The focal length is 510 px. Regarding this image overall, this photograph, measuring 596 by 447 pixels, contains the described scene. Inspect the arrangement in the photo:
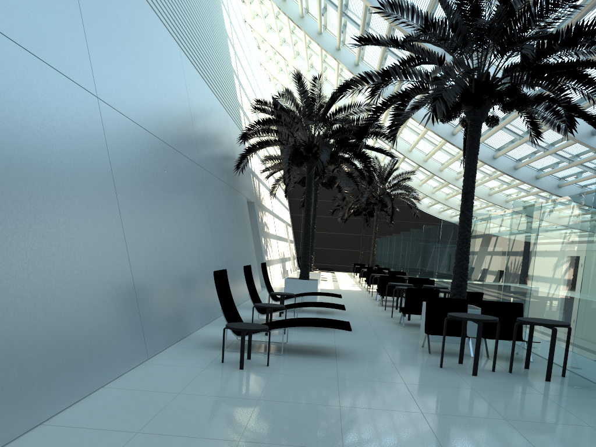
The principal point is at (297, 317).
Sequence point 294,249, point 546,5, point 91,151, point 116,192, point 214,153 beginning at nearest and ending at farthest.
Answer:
point 91,151 → point 116,192 → point 546,5 → point 214,153 → point 294,249

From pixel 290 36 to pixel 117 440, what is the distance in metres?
24.1

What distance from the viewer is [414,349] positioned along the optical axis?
27.9 feet

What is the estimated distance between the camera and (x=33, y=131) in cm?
464

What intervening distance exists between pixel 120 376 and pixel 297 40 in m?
22.3

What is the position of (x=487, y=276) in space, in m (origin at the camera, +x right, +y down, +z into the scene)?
(4.39, -0.97, 11.77)

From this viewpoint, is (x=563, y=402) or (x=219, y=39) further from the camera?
(x=219, y=39)

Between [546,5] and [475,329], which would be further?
[475,329]

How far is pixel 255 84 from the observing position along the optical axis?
1062 inches

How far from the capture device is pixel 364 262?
3990 cm

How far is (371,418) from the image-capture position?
478 cm

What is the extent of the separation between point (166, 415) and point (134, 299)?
236 cm

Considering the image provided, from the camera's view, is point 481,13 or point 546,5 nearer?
point 546,5

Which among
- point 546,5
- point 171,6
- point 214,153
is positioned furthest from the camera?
point 214,153

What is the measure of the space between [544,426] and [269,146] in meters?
13.0

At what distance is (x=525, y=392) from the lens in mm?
6131

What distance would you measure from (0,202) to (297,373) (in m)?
3.66

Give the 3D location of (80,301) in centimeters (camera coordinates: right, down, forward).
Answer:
(-216, -16, 502)

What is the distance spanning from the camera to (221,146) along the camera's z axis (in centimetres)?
1407

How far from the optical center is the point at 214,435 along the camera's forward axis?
4.12 m

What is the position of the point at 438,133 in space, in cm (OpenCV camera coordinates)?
(568, -745, 2049)

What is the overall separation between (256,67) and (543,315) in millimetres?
25658

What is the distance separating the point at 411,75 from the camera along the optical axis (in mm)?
9414
